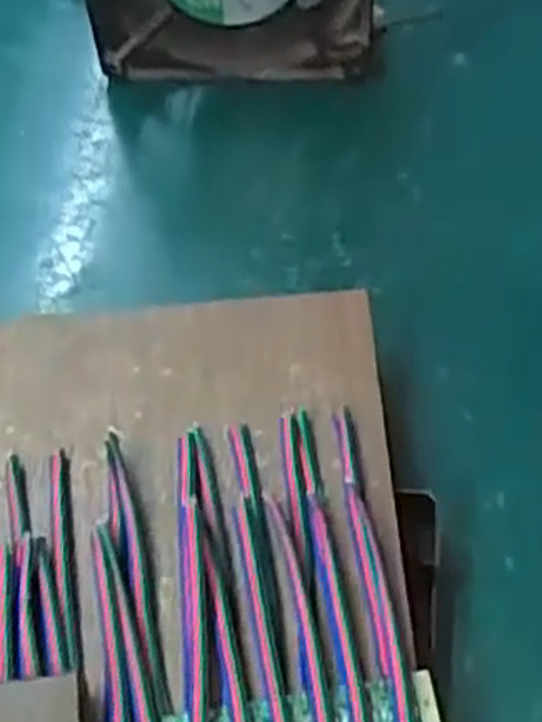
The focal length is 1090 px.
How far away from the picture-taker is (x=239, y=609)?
34.1 centimetres

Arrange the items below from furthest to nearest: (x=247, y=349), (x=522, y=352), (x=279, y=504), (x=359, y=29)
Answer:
1. (x=359, y=29)
2. (x=522, y=352)
3. (x=247, y=349)
4. (x=279, y=504)

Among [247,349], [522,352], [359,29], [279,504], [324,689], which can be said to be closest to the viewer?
[324,689]

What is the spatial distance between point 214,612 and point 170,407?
0.078 meters

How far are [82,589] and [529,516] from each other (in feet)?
0.533

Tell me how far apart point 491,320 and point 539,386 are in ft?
0.116

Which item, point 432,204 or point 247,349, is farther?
point 432,204

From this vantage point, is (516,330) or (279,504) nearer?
(279,504)

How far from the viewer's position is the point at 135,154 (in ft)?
1.629

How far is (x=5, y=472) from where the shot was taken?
0.371 m

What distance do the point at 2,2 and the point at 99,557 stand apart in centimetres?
30.8

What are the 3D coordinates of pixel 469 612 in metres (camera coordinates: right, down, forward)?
(0.069, 0.087, 0.367)

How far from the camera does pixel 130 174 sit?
488mm

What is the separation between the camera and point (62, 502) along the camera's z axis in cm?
36.2

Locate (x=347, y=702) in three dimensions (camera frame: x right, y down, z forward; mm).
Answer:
(23, 103, 320)

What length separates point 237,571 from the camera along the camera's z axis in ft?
1.136

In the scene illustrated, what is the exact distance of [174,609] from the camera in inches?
13.41

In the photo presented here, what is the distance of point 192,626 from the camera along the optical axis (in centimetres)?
33.7

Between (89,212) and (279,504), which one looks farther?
(89,212)

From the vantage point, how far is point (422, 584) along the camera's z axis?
0.354 m

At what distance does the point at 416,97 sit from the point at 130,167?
130 mm

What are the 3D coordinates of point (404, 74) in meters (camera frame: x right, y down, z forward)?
(0.060, -0.126, 0.501)

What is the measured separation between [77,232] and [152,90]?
86 mm
